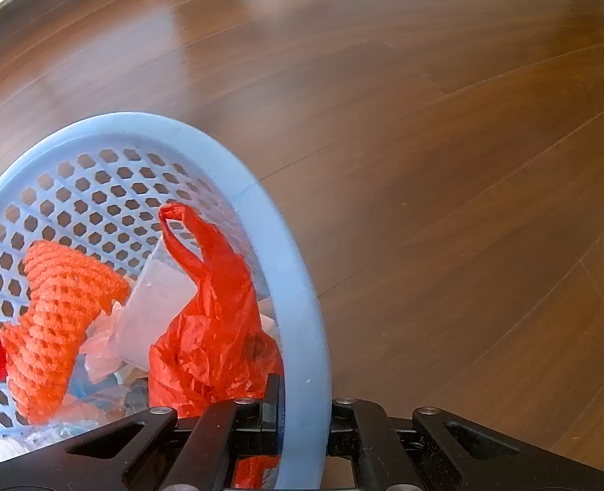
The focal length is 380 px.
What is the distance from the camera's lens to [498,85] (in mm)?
448

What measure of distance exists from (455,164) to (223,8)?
415 mm

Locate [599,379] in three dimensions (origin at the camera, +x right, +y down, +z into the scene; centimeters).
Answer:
(34.1, 13.9, 31.2)

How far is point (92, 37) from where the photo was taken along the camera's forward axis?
492mm

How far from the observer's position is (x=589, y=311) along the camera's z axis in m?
0.336

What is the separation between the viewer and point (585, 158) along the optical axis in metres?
0.421

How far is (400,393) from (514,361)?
121 millimetres

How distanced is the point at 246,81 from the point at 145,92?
133 mm

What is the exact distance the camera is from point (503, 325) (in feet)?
1.062

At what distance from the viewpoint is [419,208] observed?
1.198 feet

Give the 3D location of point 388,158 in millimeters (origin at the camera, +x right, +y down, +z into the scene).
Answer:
(90, -92, 386)

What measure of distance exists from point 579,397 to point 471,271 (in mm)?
195

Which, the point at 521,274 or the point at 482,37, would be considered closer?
the point at 521,274

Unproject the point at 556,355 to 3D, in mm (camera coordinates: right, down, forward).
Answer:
(265, 105, 316)

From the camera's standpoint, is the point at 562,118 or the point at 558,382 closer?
the point at 558,382

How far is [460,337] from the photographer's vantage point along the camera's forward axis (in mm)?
319

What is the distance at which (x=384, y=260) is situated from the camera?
346 mm

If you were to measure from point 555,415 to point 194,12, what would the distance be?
71.5 cm

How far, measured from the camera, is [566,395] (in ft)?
1.000

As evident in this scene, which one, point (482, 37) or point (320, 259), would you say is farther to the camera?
point (482, 37)

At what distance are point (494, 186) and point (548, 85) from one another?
0.913 ft
